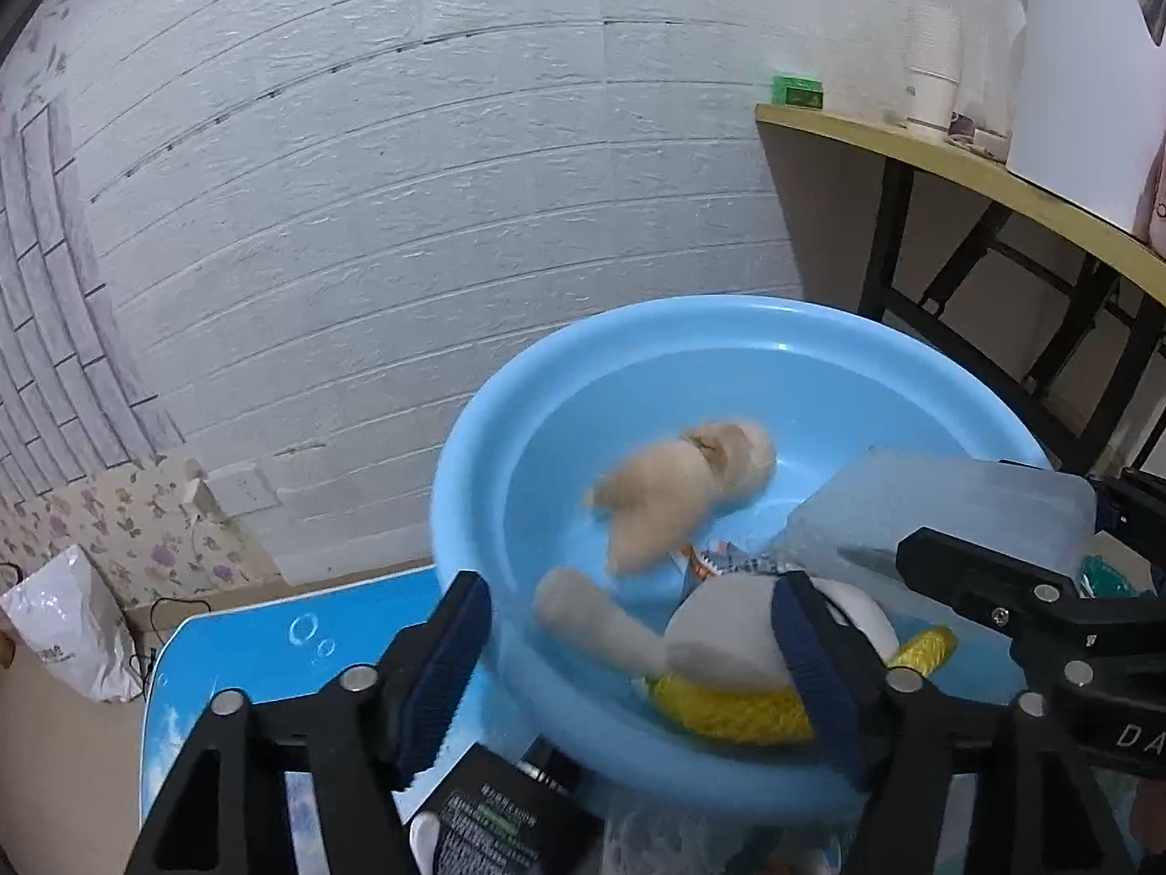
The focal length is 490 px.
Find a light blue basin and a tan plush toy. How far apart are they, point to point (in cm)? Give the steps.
Light blue basin: pixel (498, 429), depth: about 20.0 cm
Tan plush toy: pixel (683, 481), depth: about 21.8 cm
Offset across the image: about 8.1 cm
Depth offset = 21.8 - 20.0 = 1.8 cm
Distance = sqrt(offset across the image^2 + depth offset^2) = sqrt(8.1^2 + 1.8^2) = 8.3 cm
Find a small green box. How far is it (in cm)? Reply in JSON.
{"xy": [799, 93], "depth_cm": 44.9}
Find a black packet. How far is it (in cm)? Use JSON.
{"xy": [498, 838], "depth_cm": 13.0}
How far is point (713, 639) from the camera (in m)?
0.11
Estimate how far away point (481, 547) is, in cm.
15.1
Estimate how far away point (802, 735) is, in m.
0.10
